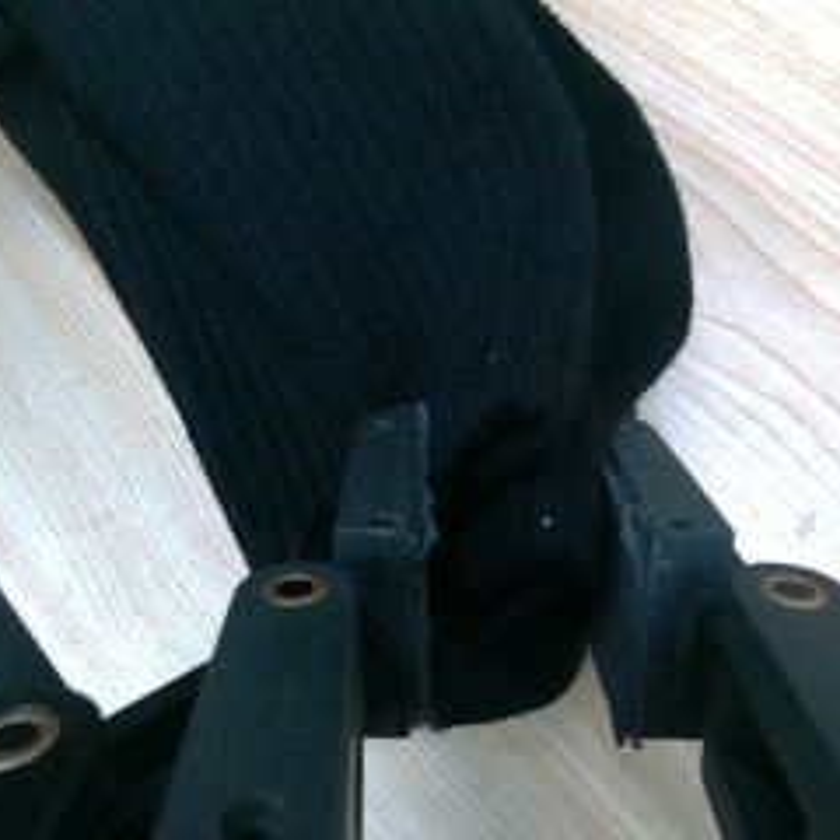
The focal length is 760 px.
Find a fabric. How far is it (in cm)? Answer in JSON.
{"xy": [358, 180], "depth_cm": 10.2}
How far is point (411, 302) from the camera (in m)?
0.102
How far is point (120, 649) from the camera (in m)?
0.136
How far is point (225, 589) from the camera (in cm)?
13.5
